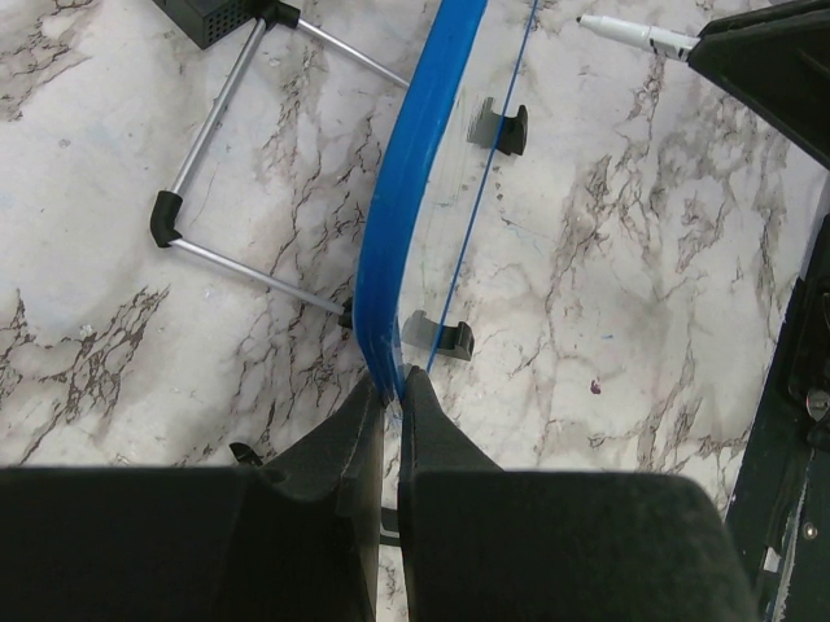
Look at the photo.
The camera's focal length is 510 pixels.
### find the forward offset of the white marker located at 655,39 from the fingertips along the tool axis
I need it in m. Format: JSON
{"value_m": 0.147}

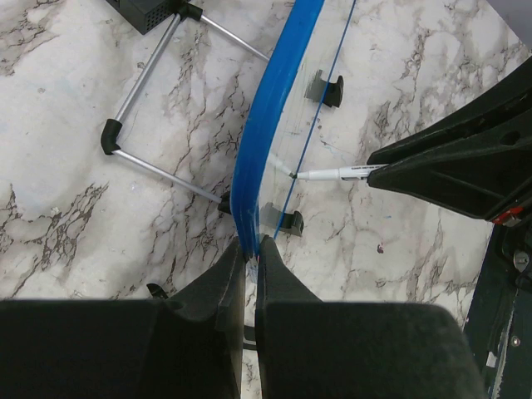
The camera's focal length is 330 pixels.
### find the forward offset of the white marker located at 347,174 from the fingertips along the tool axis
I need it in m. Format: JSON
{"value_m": 0.076}

